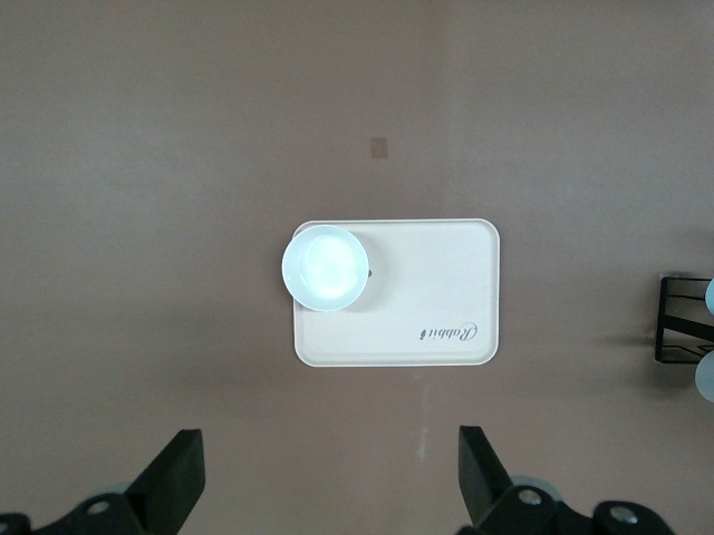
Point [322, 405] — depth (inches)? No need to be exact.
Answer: 26 in
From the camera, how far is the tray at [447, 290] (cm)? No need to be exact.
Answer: 65 cm
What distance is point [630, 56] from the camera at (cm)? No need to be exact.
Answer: 62 cm
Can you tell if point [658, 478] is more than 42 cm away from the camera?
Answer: yes
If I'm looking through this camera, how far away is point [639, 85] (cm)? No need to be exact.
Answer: 62 cm
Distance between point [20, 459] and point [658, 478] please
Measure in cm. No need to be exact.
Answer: 101 cm
